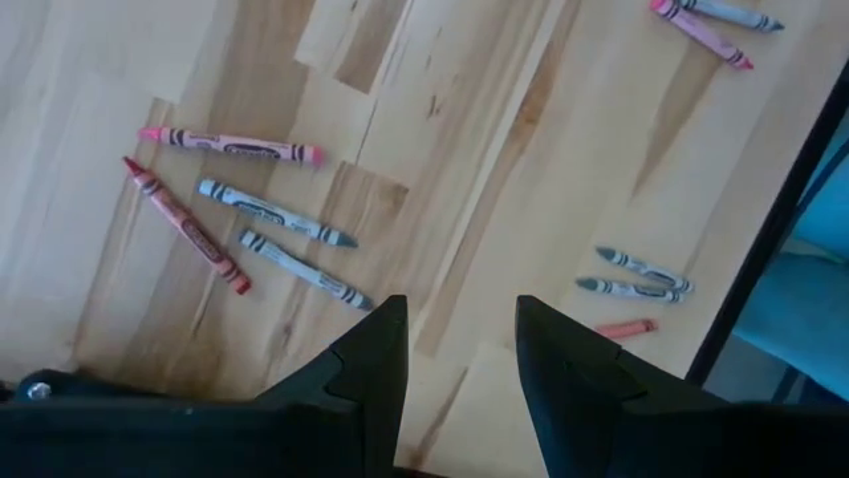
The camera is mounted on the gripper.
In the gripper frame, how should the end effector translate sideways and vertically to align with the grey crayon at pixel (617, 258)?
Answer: right 12.6 cm, down 6.0 cm
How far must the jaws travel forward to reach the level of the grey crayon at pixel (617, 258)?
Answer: approximately 18.9 cm
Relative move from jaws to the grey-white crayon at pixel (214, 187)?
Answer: left 12.5 cm, up 0.5 cm, forward 12.9 cm
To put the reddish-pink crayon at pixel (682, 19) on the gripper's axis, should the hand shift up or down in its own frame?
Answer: up
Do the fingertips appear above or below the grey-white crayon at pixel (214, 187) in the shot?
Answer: below
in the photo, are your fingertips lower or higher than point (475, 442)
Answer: higher
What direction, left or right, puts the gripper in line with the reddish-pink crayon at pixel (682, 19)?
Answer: right
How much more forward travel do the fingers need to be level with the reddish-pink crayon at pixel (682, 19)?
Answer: approximately 21.5 cm
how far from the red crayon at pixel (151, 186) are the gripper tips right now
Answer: approximately 19.8 cm
